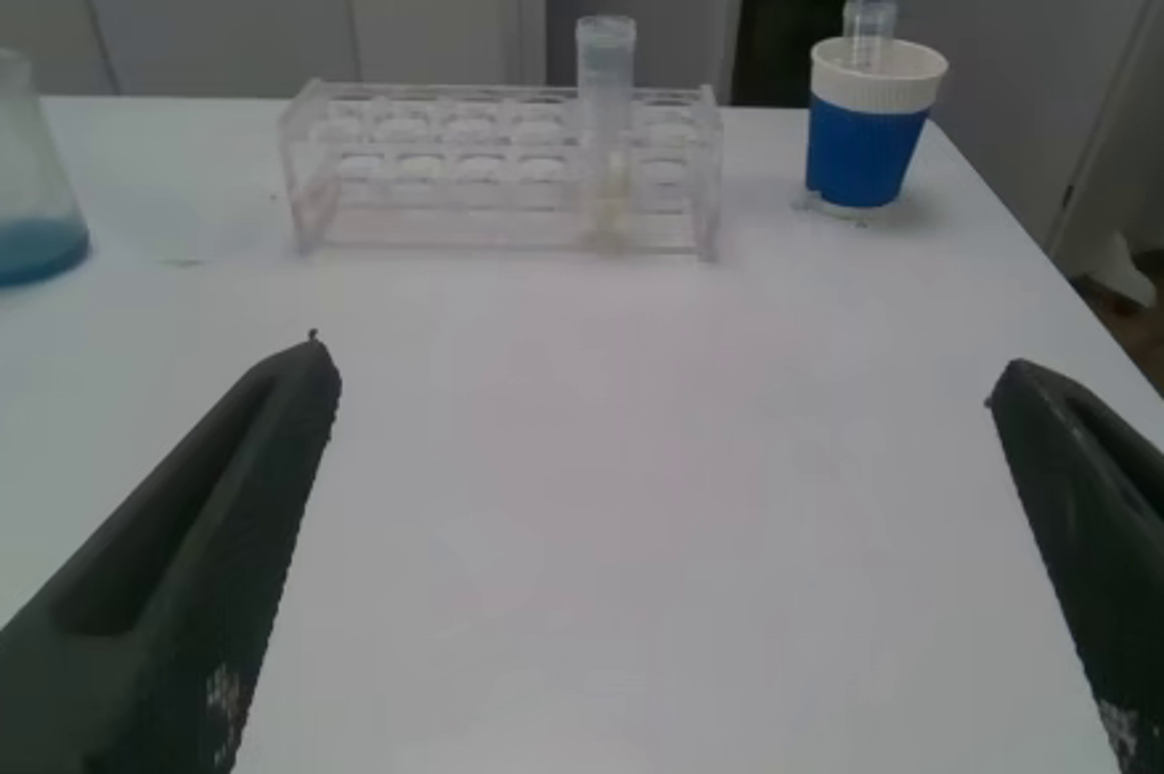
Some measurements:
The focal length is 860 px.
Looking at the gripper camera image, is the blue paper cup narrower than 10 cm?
yes
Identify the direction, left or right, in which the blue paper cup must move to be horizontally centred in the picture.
left
